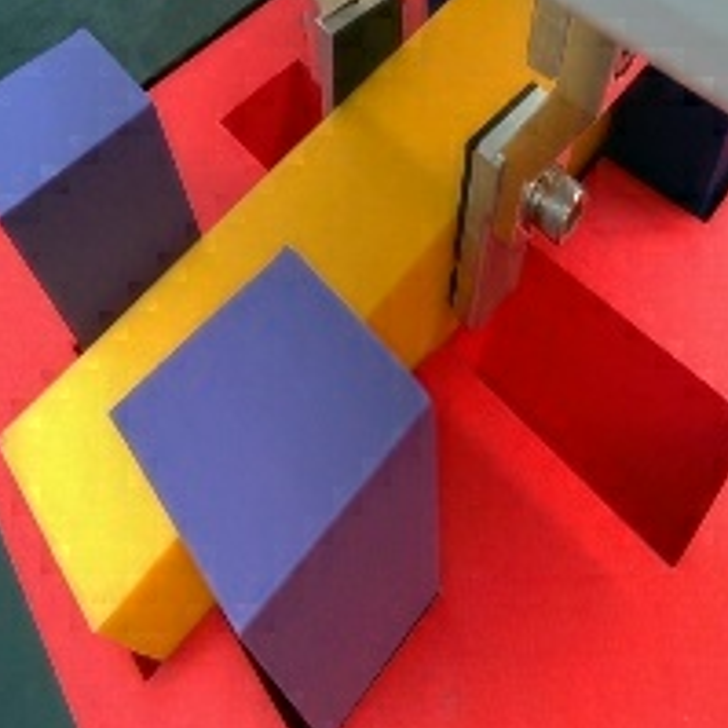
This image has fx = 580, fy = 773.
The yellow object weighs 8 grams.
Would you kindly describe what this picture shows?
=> A gripper with metal fingers is around a long yellow bar lying on a red surface with cut-out holes, with blue-purple blocks standing on either side of the bar.
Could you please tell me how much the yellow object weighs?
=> The yellow object weighs 8 grams.
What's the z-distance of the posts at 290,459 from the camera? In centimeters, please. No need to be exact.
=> 7 cm
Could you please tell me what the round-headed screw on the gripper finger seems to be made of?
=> Shiny metal
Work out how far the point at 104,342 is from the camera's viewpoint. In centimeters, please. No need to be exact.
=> 11 cm
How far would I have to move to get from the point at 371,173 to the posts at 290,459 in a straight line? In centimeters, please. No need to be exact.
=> 7 cm
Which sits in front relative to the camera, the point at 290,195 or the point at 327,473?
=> the point at 327,473
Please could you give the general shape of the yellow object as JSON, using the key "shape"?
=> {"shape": "rectangular bar"}
